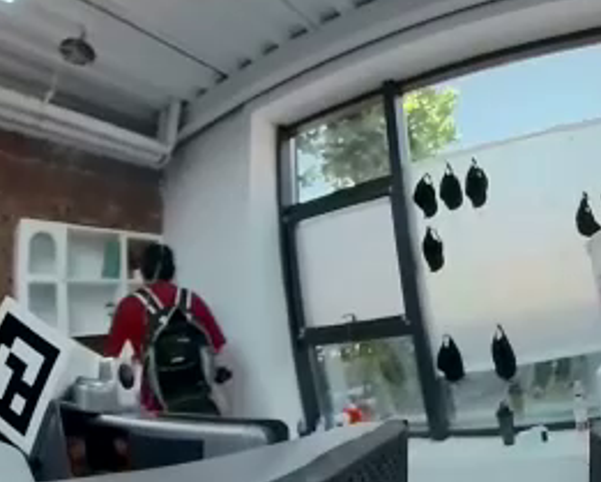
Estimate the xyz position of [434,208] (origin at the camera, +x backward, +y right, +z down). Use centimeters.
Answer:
(-186.9, 71.9, -18.9)

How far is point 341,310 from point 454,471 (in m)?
1.148

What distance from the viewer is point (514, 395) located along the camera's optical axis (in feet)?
4.825

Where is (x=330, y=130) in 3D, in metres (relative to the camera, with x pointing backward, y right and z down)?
(-2.510, 0.174, -0.770)

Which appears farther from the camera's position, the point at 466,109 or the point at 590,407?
the point at 466,109

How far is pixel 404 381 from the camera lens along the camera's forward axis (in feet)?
6.314

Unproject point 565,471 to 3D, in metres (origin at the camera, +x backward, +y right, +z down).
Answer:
(-1.000, 0.990, 1.016)

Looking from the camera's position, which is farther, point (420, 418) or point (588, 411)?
point (420, 418)

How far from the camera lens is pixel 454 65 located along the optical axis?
1.875 metres

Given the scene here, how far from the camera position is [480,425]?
155.9 centimetres

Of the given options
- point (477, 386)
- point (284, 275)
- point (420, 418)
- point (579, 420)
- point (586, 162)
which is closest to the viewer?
point (579, 420)

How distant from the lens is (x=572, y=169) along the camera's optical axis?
4.508 ft

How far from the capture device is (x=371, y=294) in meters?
2.068

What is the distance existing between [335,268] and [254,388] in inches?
35.76

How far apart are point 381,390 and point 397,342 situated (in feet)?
1.109

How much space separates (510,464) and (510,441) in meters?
0.181

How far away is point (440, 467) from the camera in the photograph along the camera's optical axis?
1400 mm

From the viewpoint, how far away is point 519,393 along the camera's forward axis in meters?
1.455

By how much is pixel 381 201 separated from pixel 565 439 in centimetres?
166.6

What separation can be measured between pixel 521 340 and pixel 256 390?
1.638 m

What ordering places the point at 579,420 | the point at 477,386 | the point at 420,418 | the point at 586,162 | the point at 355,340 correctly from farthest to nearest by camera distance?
the point at 355,340 → the point at 420,418 → the point at 477,386 → the point at 586,162 → the point at 579,420

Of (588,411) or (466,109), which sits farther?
(466,109)

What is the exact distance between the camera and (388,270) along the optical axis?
200.9 centimetres
